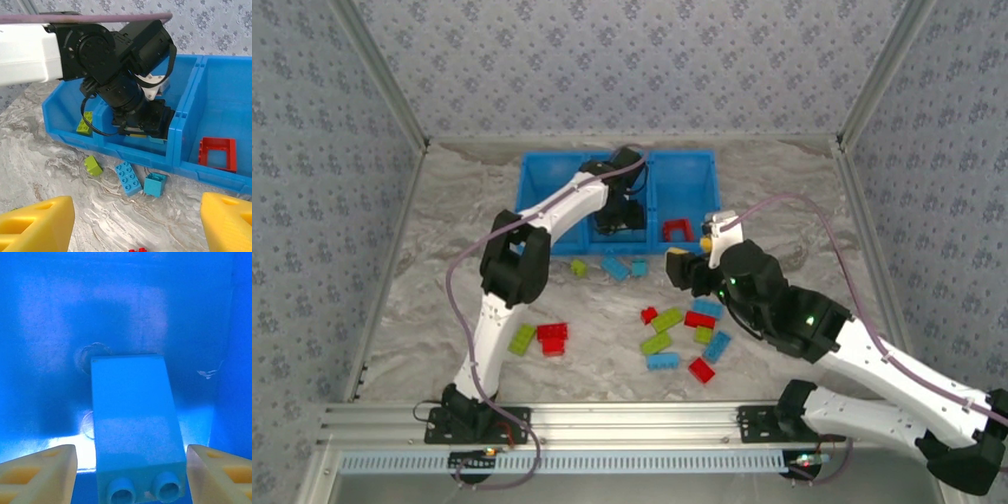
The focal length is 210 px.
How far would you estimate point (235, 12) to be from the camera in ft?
1.605

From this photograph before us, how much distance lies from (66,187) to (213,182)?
0.292 metres

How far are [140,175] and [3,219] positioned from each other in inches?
13.79

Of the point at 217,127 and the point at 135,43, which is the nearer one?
the point at 135,43

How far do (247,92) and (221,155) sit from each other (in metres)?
0.152

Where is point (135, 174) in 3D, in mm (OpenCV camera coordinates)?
(18, 92, 391)

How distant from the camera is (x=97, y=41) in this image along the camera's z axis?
21.9cm

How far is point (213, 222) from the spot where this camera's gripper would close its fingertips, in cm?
3.3

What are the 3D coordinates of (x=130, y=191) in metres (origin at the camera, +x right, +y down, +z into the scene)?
(0.008, 0.119, 0.373)

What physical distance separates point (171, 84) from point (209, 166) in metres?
0.217

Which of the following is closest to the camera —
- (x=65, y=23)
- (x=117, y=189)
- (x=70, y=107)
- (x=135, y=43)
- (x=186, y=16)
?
(x=65, y=23)

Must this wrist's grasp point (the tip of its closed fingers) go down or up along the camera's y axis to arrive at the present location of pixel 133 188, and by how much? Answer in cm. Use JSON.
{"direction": "down", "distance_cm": 7.9}

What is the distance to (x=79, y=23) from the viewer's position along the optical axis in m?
0.211

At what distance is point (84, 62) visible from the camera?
22.4 cm

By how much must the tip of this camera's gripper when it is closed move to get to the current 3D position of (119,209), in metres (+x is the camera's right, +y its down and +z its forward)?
(-0.017, 0.118, 0.284)

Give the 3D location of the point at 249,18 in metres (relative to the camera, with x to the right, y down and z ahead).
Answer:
(0.303, -0.265, 0.486)

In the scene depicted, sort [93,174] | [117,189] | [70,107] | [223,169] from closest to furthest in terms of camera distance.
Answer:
1. [223,169]
2. [117,189]
3. [93,174]
4. [70,107]

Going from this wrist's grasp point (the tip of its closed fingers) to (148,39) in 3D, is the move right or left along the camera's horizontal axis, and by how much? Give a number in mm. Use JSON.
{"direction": "right", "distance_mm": 25}

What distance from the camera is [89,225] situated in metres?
0.372

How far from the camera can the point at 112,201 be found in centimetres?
39.0

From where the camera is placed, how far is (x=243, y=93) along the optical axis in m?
0.425

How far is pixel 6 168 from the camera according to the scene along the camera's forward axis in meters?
0.519

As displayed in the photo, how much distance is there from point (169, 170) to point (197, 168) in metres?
0.052

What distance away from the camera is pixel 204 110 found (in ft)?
1.517

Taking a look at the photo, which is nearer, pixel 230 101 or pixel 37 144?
pixel 230 101

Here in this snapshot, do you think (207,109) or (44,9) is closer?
(207,109)

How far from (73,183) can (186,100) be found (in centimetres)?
28.6
